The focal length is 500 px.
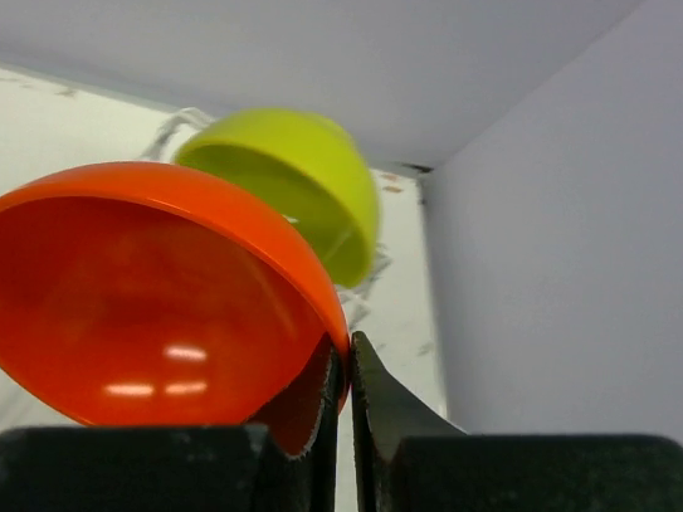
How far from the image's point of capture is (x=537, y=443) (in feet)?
0.108

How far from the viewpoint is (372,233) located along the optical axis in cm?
23.7

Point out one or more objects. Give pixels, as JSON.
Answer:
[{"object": "lime-green bowl", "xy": [302, 183]}]

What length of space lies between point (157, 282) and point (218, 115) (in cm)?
47.8

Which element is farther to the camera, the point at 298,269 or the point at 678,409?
the point at 678,409

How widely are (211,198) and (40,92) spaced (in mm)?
501

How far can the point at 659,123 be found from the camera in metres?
0.469

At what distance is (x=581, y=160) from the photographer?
1.761 feet

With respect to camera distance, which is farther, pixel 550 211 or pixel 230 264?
pixel 550 211

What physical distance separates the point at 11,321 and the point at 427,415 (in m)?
0.135

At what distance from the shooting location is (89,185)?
111 millimetres

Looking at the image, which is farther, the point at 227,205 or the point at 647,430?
the point at 647,430

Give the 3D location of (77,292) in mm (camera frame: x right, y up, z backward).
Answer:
(-87, -12, -164)

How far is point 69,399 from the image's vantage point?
161mm

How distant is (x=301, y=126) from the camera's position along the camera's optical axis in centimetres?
22.7

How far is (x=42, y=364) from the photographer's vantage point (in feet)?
0.521

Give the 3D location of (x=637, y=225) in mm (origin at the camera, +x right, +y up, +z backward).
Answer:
(287, 29, -472)

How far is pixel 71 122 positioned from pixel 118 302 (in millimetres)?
422
